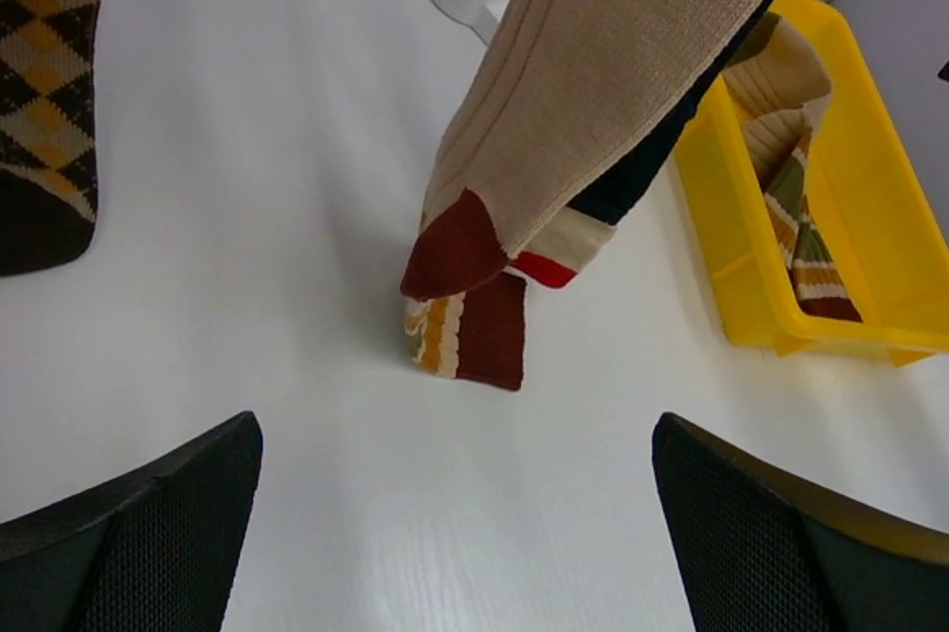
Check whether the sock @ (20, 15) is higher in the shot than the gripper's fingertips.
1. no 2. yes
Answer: 2
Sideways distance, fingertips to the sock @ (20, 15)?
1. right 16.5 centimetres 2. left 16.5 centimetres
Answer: 2
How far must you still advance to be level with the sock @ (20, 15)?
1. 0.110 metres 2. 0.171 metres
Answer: 2
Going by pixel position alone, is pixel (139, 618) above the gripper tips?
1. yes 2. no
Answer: 2
